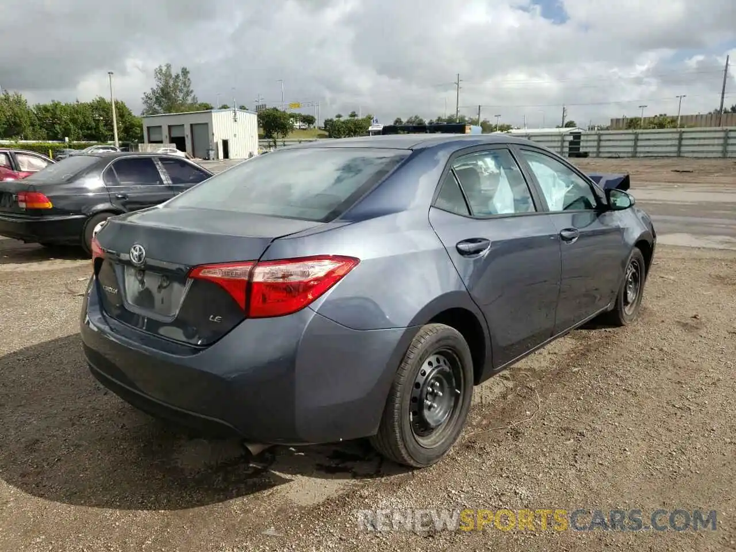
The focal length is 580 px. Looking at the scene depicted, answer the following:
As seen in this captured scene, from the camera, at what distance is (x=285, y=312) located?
2.24 metres

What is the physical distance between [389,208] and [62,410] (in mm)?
2395

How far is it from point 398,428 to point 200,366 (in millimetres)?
936

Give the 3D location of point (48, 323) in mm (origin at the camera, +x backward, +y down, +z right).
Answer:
(-5109, 420, -2826)

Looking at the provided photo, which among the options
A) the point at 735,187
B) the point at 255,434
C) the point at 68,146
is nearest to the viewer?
the point at 255,434

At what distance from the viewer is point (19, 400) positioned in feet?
11.9

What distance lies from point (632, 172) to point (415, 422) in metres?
30.9

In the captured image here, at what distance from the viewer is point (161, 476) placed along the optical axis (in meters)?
2.81

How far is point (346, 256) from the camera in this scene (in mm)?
2375

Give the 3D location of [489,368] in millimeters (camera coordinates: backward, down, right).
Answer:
(-3178, 508, 666)

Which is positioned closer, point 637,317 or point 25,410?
point 25,410

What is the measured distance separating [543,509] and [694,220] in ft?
36.8

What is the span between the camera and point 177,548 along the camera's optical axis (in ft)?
7.56

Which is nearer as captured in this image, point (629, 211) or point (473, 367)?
point (473, 367)

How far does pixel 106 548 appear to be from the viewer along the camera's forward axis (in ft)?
7.56

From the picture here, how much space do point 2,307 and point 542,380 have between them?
506cm

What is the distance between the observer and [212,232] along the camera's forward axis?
245 cm

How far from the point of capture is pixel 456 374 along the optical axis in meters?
2.98

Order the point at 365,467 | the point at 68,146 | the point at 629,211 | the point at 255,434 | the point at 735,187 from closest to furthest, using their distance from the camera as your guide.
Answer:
the point at 255,434 → the point at 365,467 → the point at 629,211 → the point at 735,187 → the point at 68,146

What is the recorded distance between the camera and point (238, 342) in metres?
2.26

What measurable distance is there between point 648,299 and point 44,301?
6.17 metres

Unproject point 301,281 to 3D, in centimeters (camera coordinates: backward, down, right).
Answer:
(-226, 2, -26)

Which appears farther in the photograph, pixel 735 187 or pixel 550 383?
pixel 735 187
